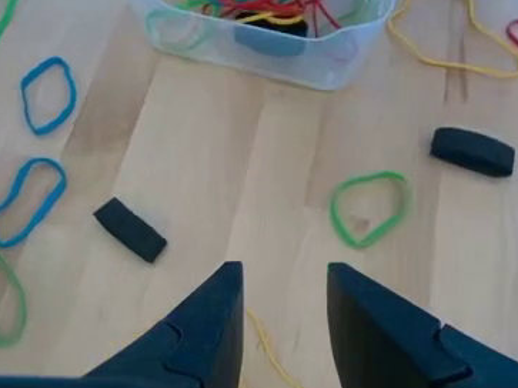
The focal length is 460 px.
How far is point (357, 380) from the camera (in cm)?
8.3
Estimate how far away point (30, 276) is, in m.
0.316
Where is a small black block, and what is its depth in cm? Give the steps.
Location: (127, 227)
Endpoints: (102, 206), (159, 253)
Size in pixels = √((159 - 102)² + (253 - 206)²) = 74 px
Real size ≈ 5.1 cm
Distance from the camera = focal length × real size / size in pixels = 460 × 5.1 / 74 = 31.7 cm
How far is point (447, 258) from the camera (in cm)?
32.1
